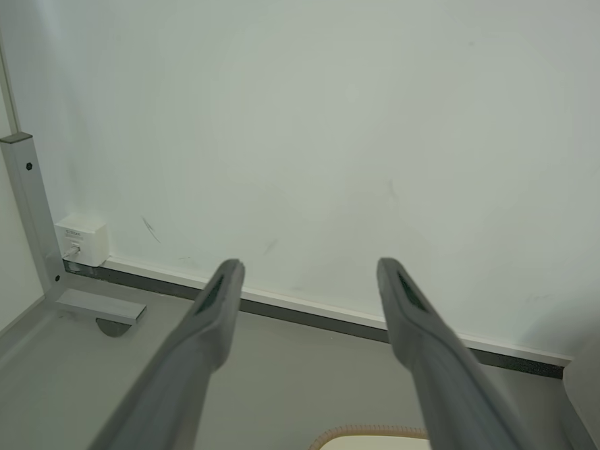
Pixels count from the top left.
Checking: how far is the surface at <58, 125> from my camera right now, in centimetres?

63.8 centimetres

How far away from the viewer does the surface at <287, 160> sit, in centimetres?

60.6 centimetres

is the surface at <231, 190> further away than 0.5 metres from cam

Yes

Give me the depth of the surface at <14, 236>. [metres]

0.536 metres

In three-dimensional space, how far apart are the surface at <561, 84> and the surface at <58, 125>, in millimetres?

879 millimetres

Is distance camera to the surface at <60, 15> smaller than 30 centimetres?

No

